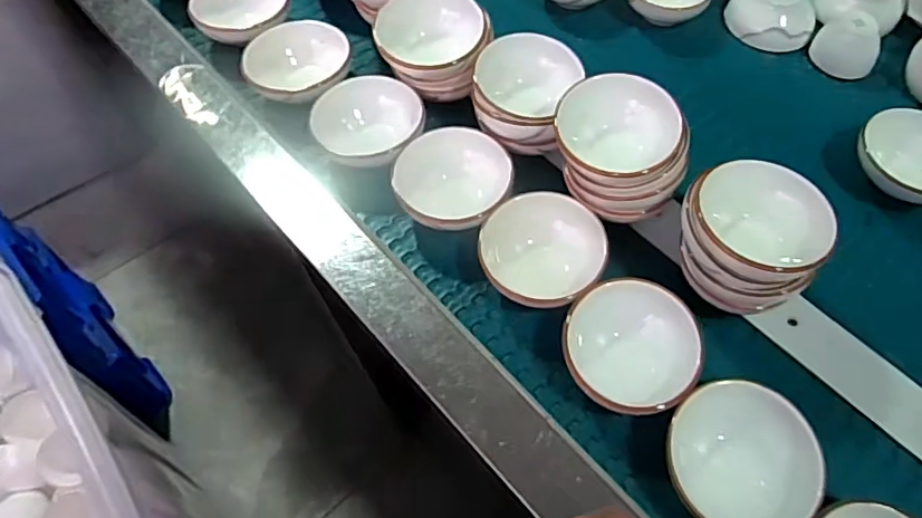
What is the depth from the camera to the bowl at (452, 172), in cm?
60.3
